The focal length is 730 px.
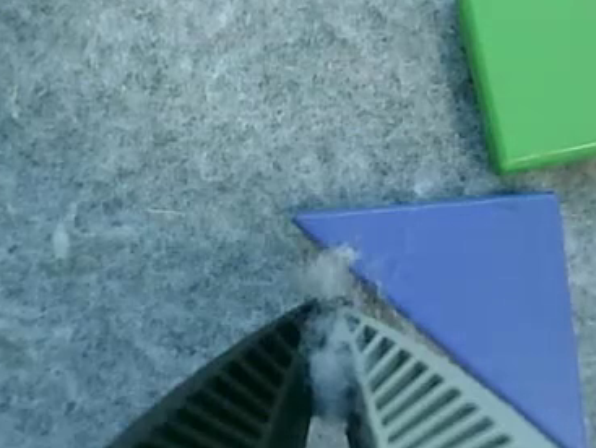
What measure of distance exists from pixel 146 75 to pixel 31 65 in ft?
0.079

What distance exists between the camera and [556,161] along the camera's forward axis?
0.411 feet

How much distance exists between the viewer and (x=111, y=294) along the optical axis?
14.6cm

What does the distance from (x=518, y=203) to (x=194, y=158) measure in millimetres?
63

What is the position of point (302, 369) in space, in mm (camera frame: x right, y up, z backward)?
(1, -23, -115)

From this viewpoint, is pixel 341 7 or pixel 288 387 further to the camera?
pixel 341 7

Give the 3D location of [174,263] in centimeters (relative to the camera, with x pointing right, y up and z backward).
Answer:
(-2.4, -0.8, -14.4)

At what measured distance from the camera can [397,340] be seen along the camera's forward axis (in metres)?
0.113

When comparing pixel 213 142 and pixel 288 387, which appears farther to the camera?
pixel 213 142

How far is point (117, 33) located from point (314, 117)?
0.044 m

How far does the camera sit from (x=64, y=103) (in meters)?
0.151

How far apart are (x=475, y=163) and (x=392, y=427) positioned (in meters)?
0.061

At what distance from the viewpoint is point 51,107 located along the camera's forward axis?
5.95 inches

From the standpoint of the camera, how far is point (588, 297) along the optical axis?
0.427 ft

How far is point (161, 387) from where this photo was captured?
0.142 m

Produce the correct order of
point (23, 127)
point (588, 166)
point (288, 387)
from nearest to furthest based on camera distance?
point (288, 387) → point (588, 166) → point (23, 127)

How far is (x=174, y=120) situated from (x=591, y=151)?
0.259ft

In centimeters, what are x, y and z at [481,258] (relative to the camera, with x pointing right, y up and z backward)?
(3.2, -0.6, -12.5)

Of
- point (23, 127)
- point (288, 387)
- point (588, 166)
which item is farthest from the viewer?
point (23, 127)

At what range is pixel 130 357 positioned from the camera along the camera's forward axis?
0.144 metres

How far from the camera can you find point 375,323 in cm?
11.9

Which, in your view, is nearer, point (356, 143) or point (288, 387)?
point (288, 387)
